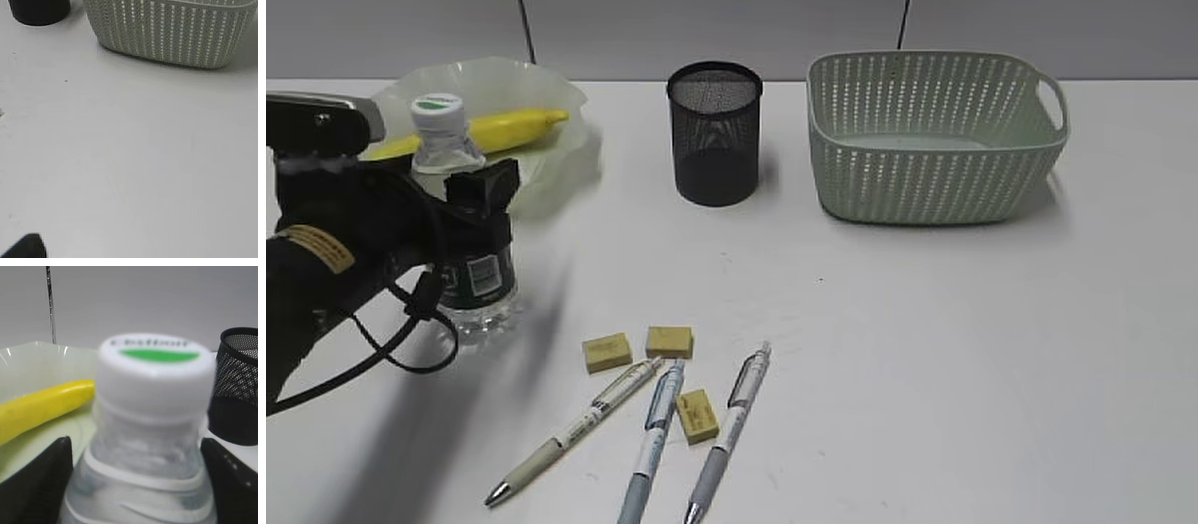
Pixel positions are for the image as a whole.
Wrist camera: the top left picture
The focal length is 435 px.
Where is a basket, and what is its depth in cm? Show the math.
Position in the image: (169, 18)
Opposite edges: (90, 23), (246, 23)
Span in pixels = 246 - 90 = 156 px
Actual span ≈ 18.0 cm
Depth = focal length · actual span / span in pixels = 435 · 18.0 / 156 = 50.2 cm
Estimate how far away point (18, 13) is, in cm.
56.1
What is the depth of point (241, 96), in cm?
48.4
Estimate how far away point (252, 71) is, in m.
0.510
